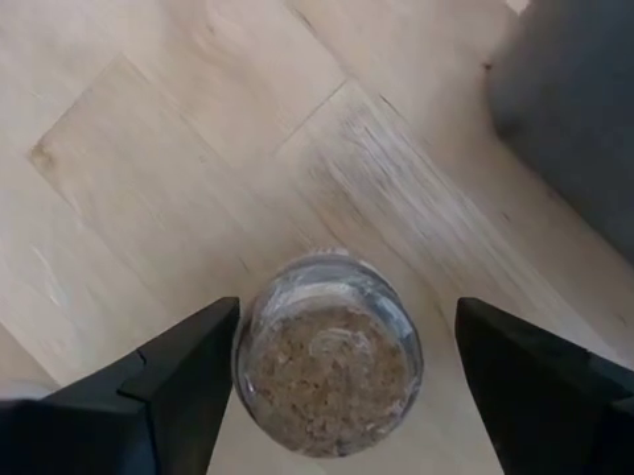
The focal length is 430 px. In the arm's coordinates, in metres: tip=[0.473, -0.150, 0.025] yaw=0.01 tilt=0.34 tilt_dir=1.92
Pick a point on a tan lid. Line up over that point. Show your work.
Tan lid: pixel (328, 356)
Where the gripper would land: (348, 309)
Gap right in the image ≈ -0.003 m
Gap up in the image ≈ -0.005 m
Image right, in the arm's axes = (cos(yaw), sin(yaw)) = (cos(0.01), sin(0.01)) = (1.000, 0.010)
Image up, in the arm's axes = (-sin(yaw), cos(yaw)) = (-0.010, 1.000)
Move = gap right × image right + gap up × image up = -0.003 × (1.000, 0.010) + (-0.005) × (-0.010, 1.000) = (-0.003, -0.005) m
New position = tip + move = (0.473, -0.150) + (-0.003, -0.005) = (0.470, -0.155) m
Length of the move = √((-0.003)² + (-0.005)²) = 0.006 m
Lined up to begin with (within 0.02 m)? 0.006 < 0.02, so yes
